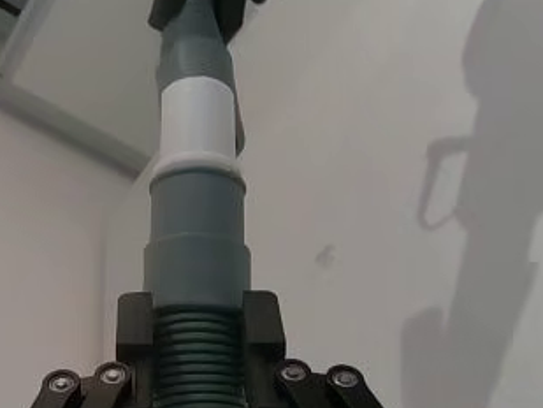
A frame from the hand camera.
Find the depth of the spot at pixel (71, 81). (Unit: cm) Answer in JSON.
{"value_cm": 148.1}
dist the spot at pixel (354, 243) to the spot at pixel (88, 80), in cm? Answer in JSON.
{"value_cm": 111.7}
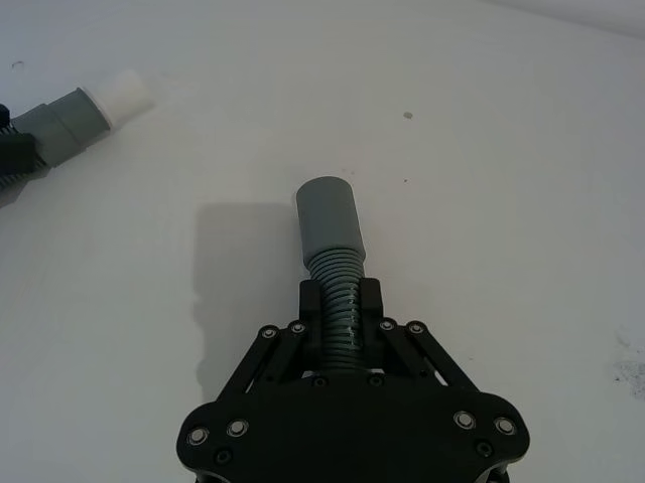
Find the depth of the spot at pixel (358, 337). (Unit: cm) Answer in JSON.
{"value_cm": 15.7}
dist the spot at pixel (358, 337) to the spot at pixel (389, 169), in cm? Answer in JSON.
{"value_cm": 11.9}
